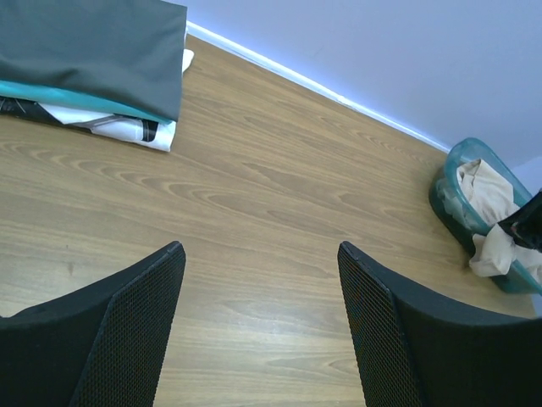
Q1. How much distance separates the camera from the spot at (45, 146)? Reply in plain English.
A1. From the viewpoint of this photo, the spot at (45, 146) is 40.4 centimeters away.

Q2. closer one? the spot at (501, 349) / the tub at (453, 203)
Reply in plain English.
A2. When the spot at (501, 349) and the tub at (453, 203) are compared by distance to the camera, the closer is the spot at (501, 349).

Q3. I'd like to know the distance between the spot at (493, 281) and the tub at (453, 203). Reply in plain English.
A3. The segment joining the spot at (493, 281) and the tub at (453, 203) has a length of 21.4 centimeters.

Q4. What depth would a depth sensor at the camera report for the spot at (493, 281)? Reply in plain English.
A4. From the viewpoint of this photo, the spot at (493, 281) is 72.2 centimeters away.

